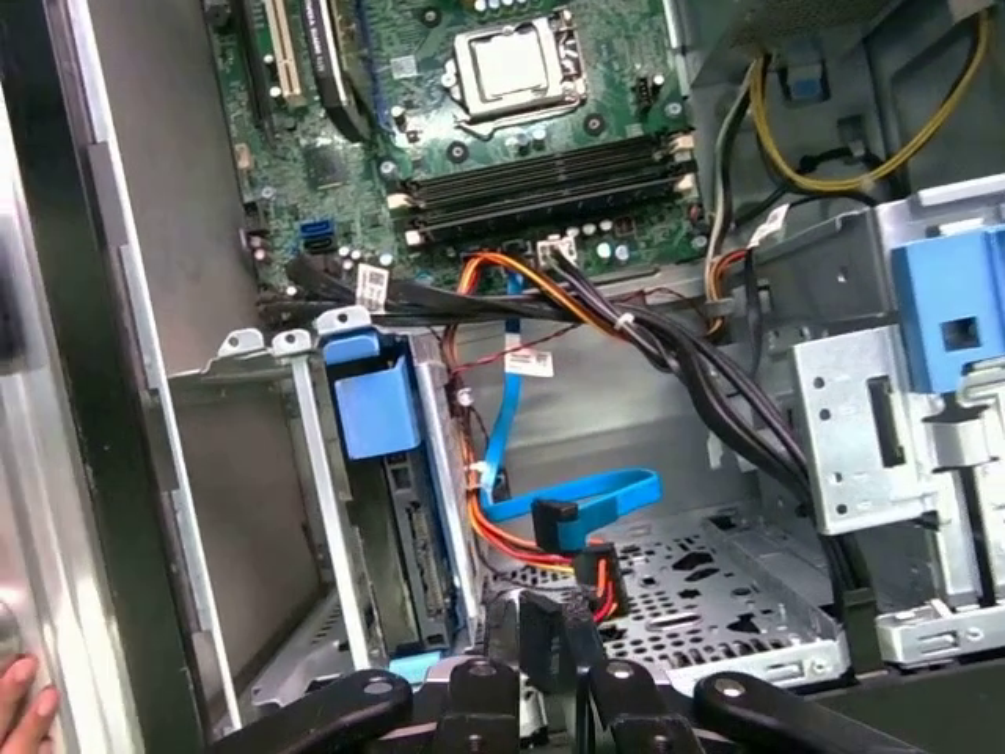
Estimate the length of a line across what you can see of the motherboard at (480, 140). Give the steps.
Real size ≈ 24.1 cm
Edges: (232, 145), (690, 137)
Size in the image = √((690 - 232)² + (145 - 137)²) = 458 px
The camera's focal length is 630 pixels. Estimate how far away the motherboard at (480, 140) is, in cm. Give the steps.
Distance = focal length · real size / size in the image = 630 · 24.1 / 458 = 33.2 cm
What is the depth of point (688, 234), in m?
0.334
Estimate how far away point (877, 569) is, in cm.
22.1
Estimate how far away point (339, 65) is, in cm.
26.6
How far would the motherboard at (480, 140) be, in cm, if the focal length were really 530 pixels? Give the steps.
Distance = focal length · real size / size in the image = 530 · 24.1 / 458 = 27.9 cm
